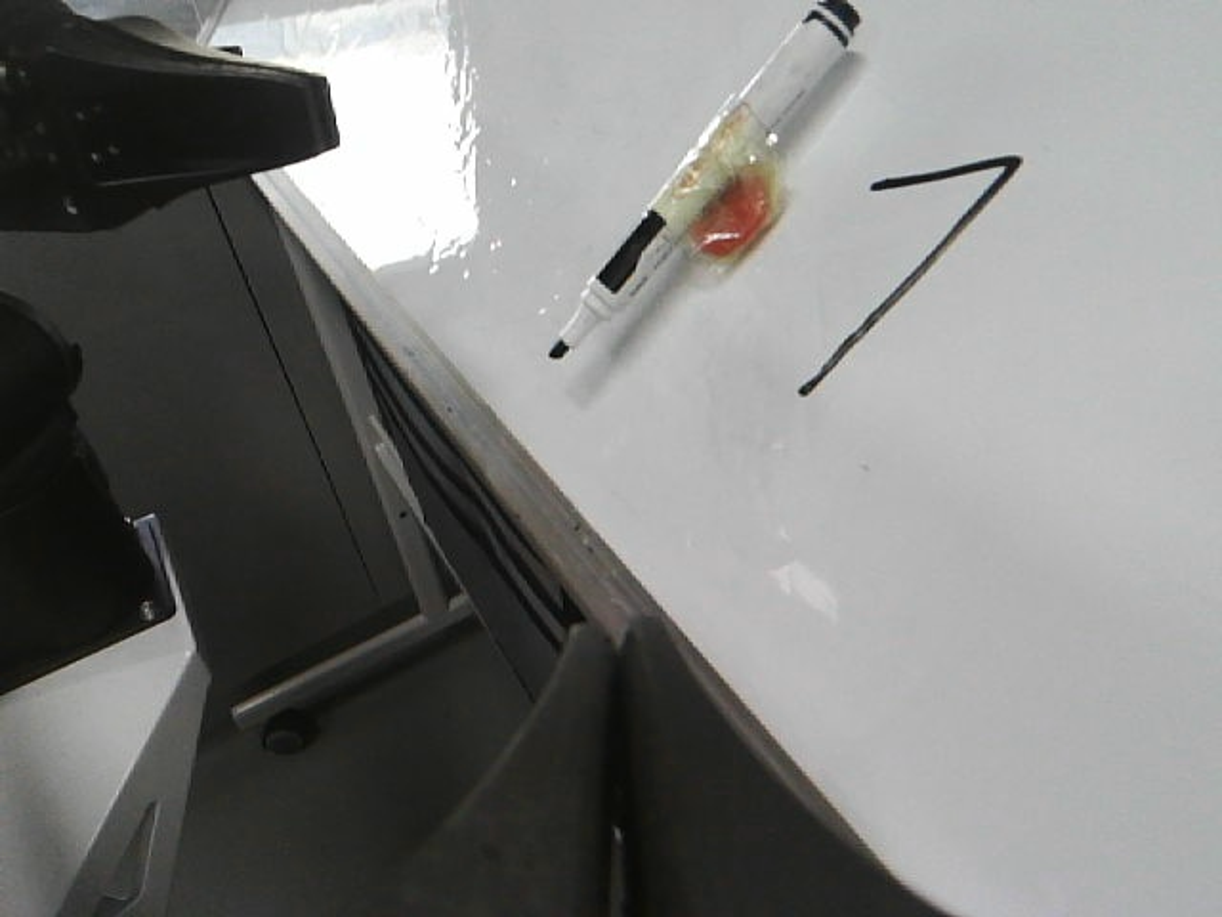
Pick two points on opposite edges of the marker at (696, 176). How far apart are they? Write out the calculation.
Actual size ≈ 1.7 cm
Opposite edges: (681, 164), (720, 196)
Size in pixels = √((720 - 681)² + (196 - 164)²) = 50 px
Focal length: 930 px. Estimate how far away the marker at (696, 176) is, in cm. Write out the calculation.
Distance = focal length × actual size / size in pixels = 930 × 1.7 / 50 = 31.6 cm
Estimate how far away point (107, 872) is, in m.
0.41
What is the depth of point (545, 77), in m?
0.43
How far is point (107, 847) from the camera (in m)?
0.41
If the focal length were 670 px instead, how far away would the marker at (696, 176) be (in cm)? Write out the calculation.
Distance = focal length × actual size / size in pixels = 670 × 1.7 / 50 = 22.8 cm
